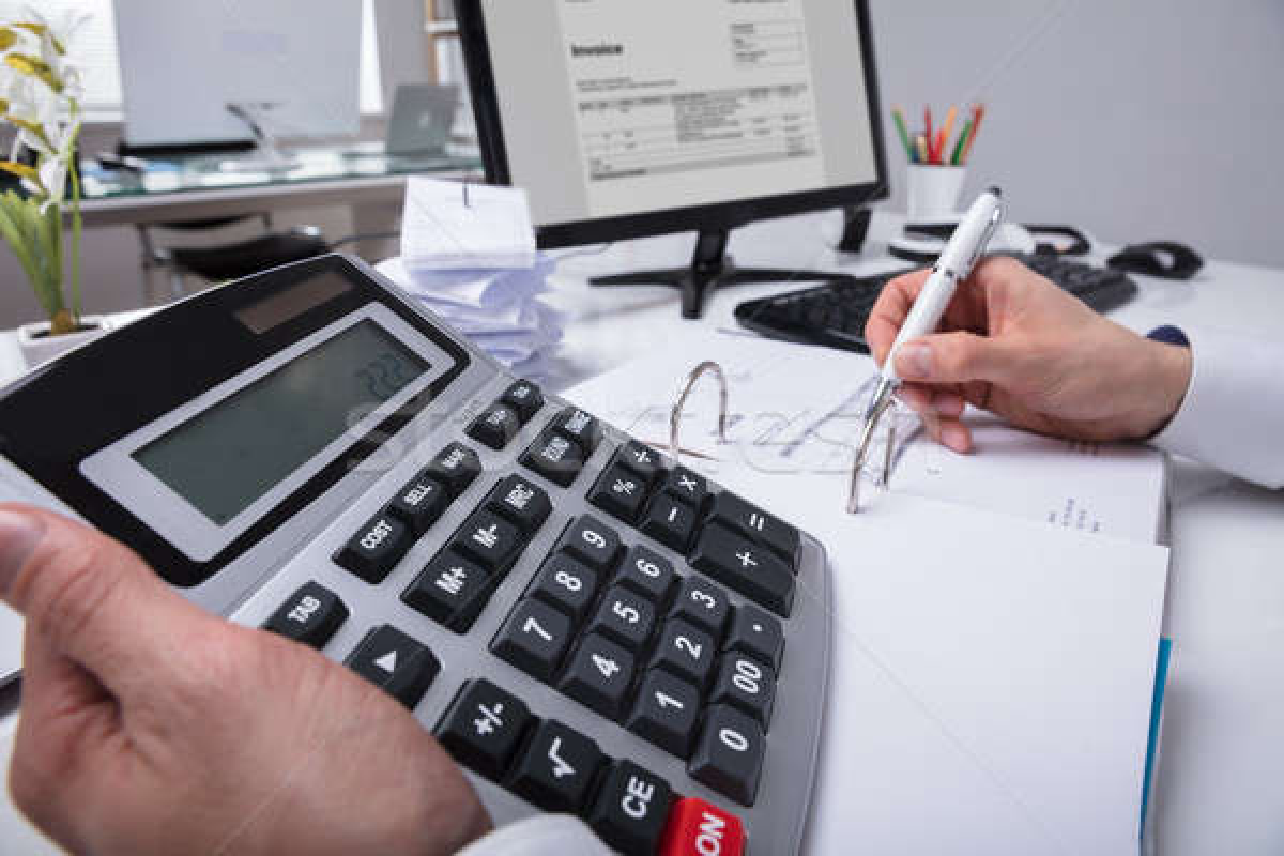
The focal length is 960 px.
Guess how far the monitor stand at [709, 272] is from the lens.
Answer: ~96 cm
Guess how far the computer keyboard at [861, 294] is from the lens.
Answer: ~85 cm
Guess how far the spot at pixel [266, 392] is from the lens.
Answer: ~38 cm
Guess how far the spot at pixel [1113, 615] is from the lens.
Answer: ~42 cm
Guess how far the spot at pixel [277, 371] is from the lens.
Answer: ~39 cm
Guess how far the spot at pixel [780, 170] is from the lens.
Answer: ~93 cm
